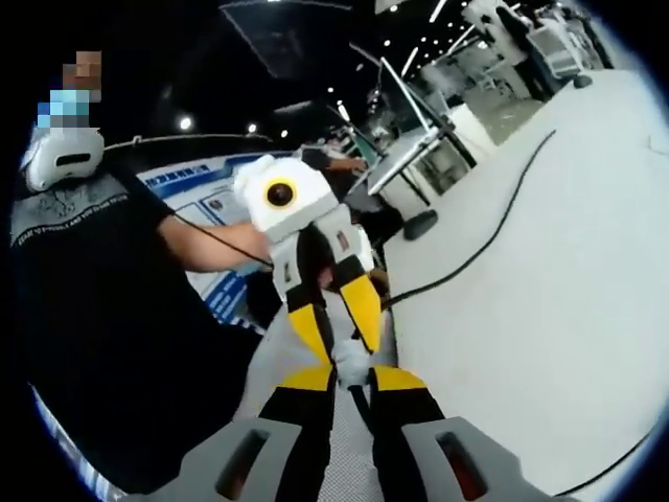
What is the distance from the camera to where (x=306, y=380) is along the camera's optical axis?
0.286 feet

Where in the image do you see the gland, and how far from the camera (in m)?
(353, 362), 0.110 m

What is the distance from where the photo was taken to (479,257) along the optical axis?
0.959 feet

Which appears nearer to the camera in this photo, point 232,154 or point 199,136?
point 199,136

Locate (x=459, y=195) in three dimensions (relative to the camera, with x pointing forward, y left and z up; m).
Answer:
(0.468, -0.279, 0.157)

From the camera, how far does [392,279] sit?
0.454m

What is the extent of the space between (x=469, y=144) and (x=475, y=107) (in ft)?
11.056

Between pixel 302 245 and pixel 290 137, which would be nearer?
pixel 302 245

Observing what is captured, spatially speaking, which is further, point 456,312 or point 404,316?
point 404,316

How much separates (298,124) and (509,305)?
1.604 meters

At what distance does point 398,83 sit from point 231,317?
153.0 centimetres

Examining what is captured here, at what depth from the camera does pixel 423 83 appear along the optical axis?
11.241 feet

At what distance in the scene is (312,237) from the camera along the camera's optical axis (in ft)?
0.660

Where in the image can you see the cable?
[475, 256]

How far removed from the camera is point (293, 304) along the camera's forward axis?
6.21 inches

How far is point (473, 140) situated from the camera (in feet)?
4.700

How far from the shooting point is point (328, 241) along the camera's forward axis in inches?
7.14

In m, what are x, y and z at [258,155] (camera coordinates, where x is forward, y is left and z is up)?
(3.214, 1.427, 1.751)

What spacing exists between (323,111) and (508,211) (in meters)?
1.501
